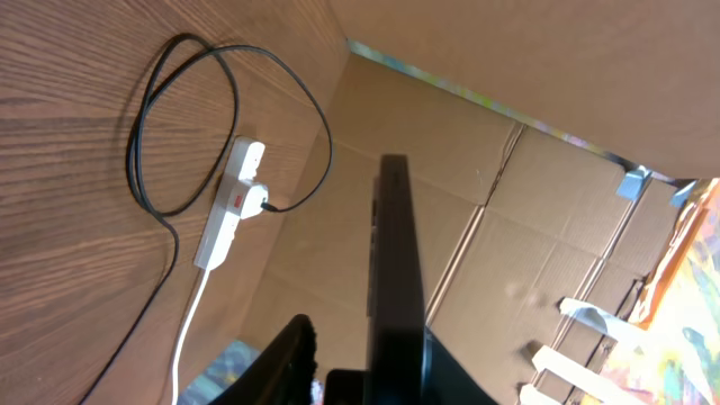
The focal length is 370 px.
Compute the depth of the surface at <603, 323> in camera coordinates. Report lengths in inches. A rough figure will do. Around 34 in
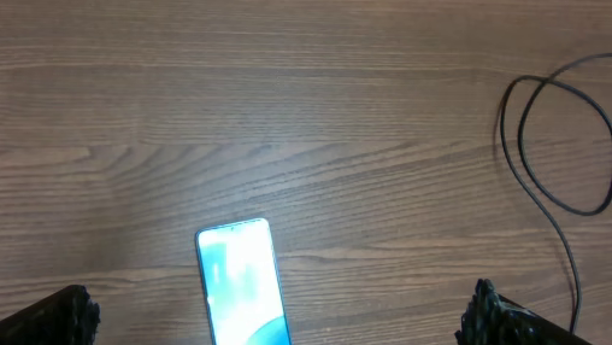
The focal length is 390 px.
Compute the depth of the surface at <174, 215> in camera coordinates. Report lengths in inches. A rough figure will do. Around 15 in
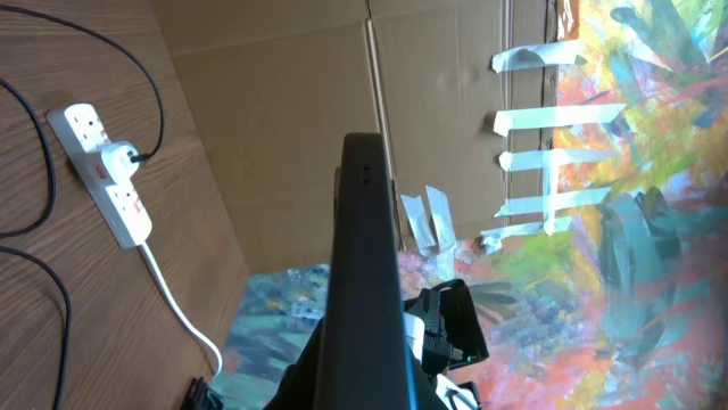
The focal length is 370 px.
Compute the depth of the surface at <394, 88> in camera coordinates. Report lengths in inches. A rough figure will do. Around 34 in
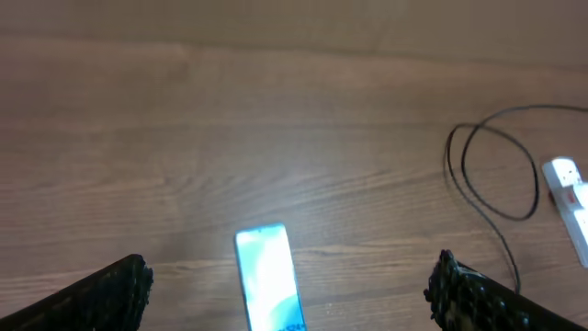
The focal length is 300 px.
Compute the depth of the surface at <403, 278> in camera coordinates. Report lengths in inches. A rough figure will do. Around 19 in
